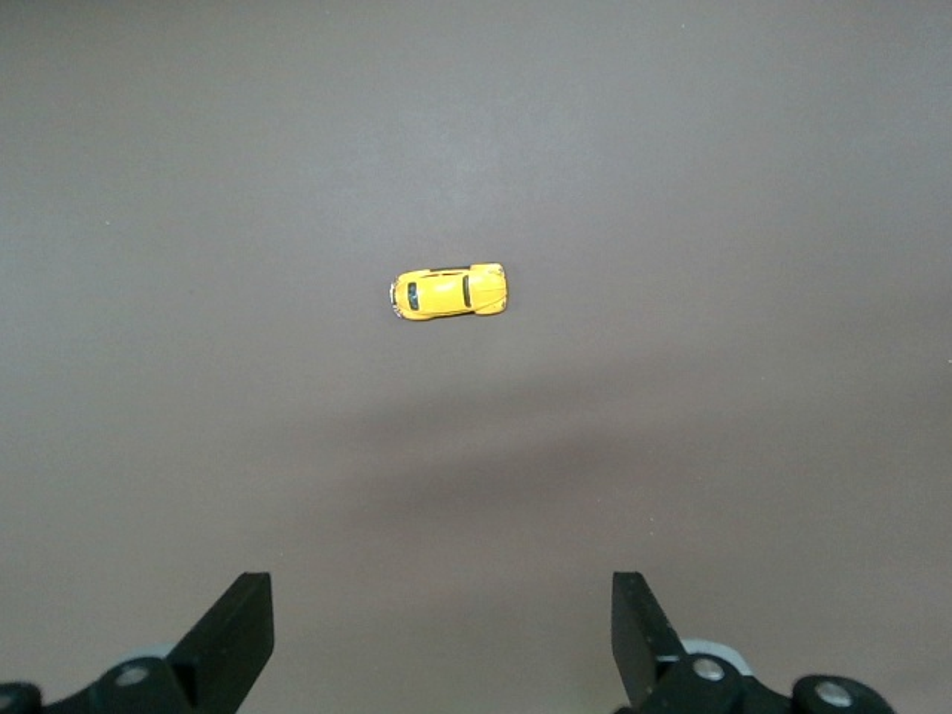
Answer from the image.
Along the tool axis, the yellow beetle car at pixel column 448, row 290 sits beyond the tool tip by 37.7 cm.
